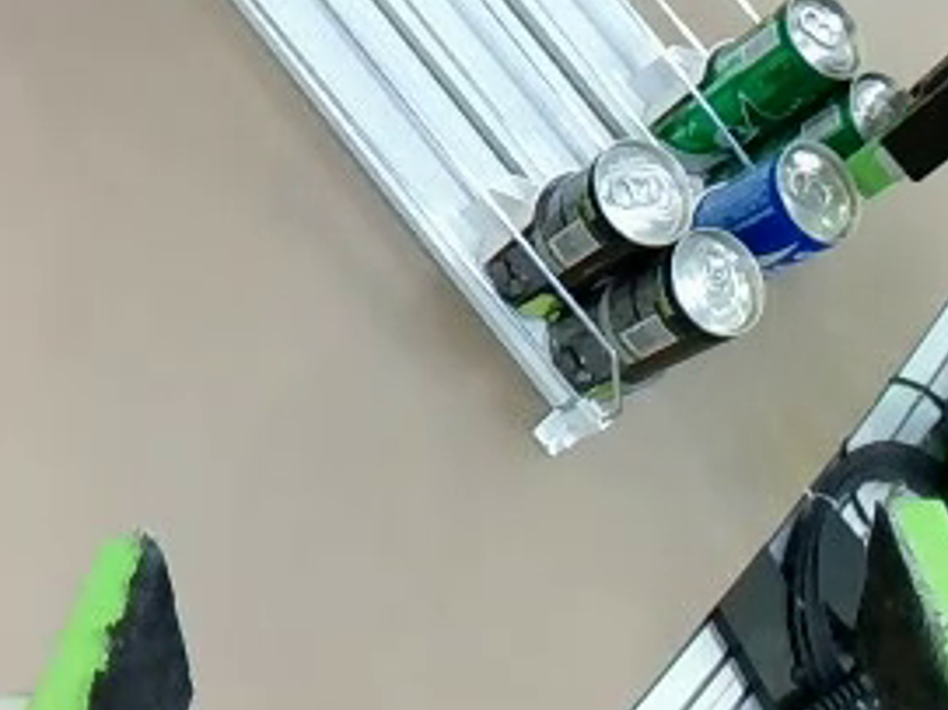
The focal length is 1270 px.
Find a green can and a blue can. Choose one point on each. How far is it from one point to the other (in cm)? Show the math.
Green can: at (795, 57), depth ≈ 61.5 cm
Blue can: at (795, 201), depth ≈ 57.5 cm
Difference in the image plane ≈ 7.3 cm
Depth difference = 61.5 − 57.5 = 4.0 cm
Total distance = √(difference in the image plane² + depth difference²) = √(7.3² + 4.0²) = 8.3 cm
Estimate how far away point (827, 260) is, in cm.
76.4
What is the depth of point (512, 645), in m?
0.59
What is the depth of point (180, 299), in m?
0.58
